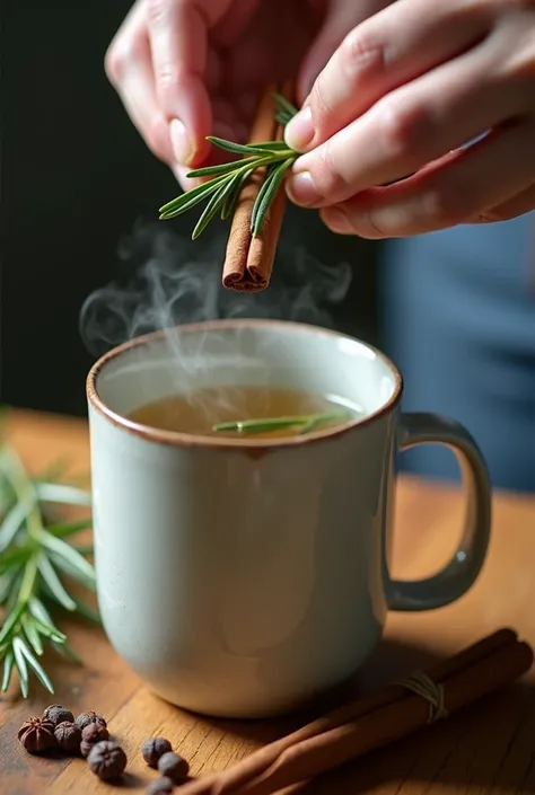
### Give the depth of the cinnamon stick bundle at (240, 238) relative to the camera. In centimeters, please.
43.9 cm

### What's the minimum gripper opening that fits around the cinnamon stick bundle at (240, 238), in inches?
0.5 in

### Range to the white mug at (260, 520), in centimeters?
42.7 cm

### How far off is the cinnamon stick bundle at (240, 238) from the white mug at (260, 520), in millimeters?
75 mm

